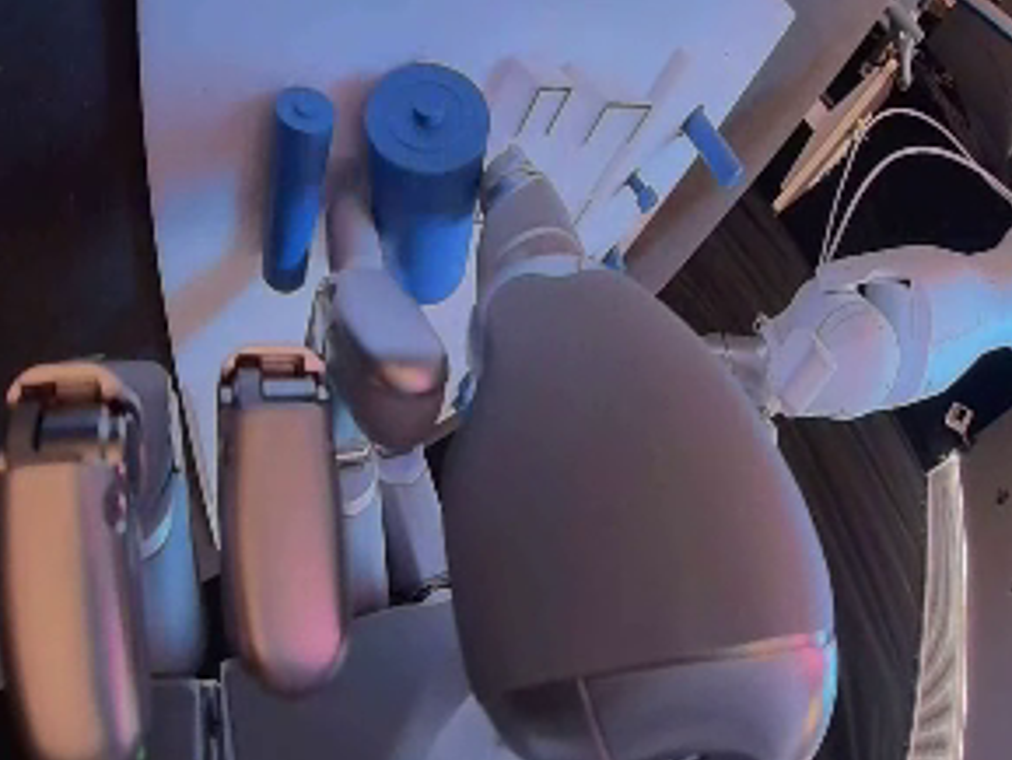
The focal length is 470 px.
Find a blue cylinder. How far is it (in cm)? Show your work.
Pixel: (428, 124)
Opposite edges: (372, 183), (477, 183)
Span in pixels = 477 - 372 = 105 px
Actual span ≈ 2.6 cm
Distance from the camera = focal length * actual span / span in pixels = 470 * 2.6 / 105 = 11.6 cm
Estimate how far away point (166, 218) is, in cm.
10.3
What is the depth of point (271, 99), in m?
0.101
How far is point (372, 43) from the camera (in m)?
0.108
